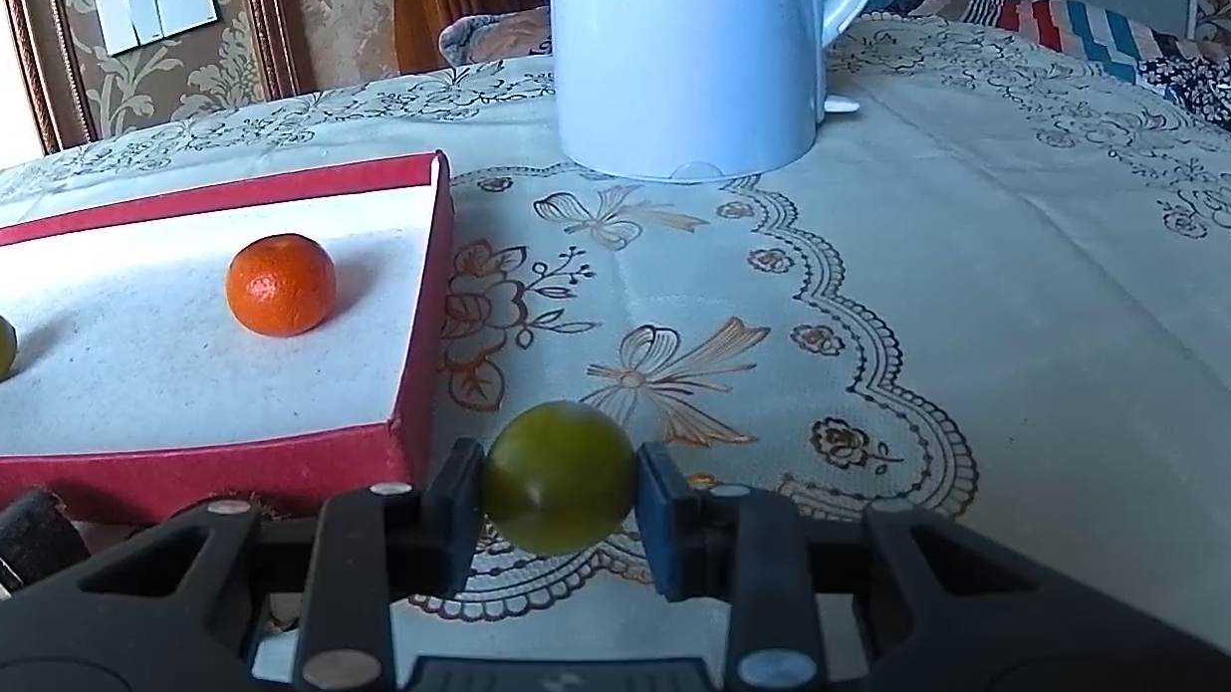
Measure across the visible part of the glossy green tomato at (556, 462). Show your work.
Real span: about 2.8 cm
Edges: (554, 402), (561, 553)
Apparent span = sqrt((561 - 554)^2 + (553 - 402)^2) = 151 px
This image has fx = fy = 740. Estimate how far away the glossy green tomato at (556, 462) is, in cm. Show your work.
Depth = focal length * real span / apparent span = 740 * 2.8 / 151 = 13.7 cm
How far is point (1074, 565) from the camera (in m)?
0.143
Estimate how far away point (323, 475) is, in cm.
17.7
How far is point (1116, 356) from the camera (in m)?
0.205
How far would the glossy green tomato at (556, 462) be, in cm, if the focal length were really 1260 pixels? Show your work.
Depth = focal length * real span / apparent span = 1260 * 2.8 / 151 = 23.4 cm
